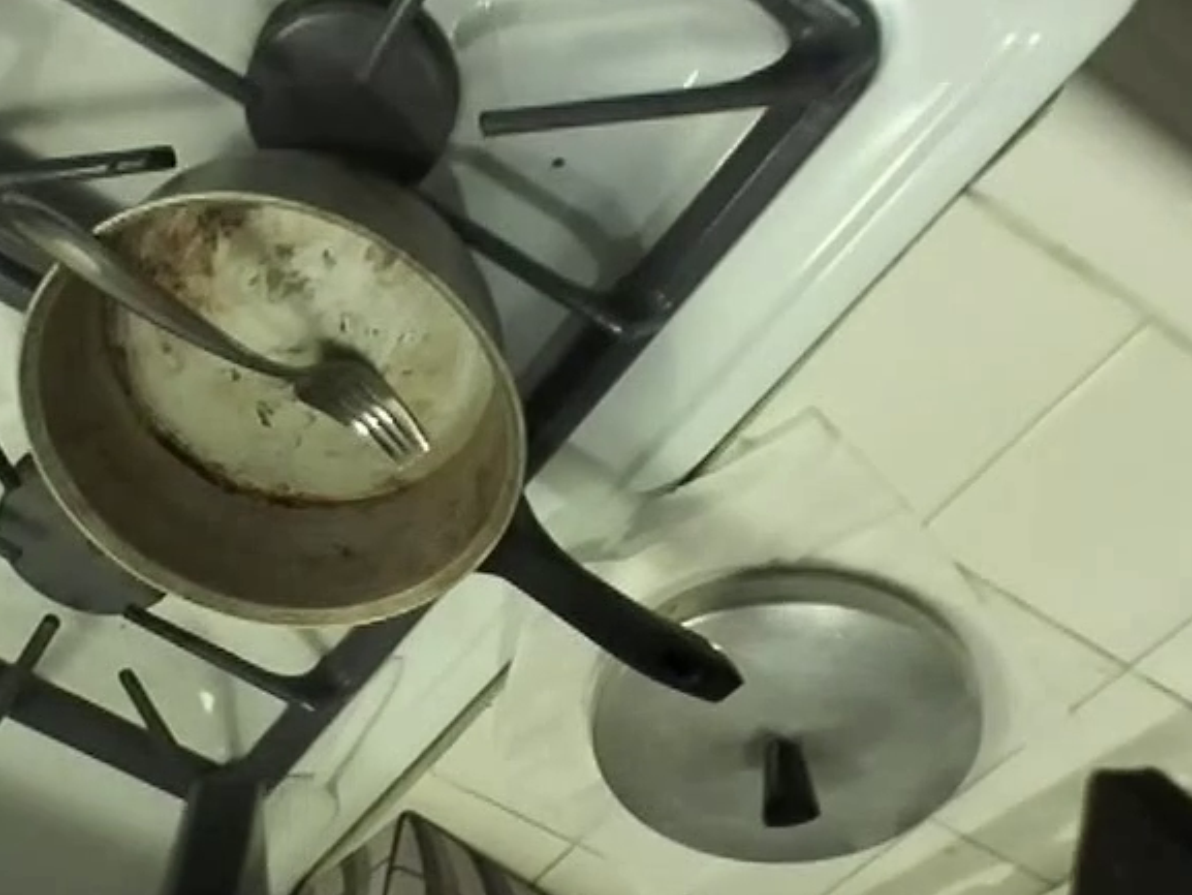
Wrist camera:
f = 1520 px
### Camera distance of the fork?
52.3 cm

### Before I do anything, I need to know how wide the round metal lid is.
15.6 cm

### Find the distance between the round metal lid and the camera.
60.0 cm

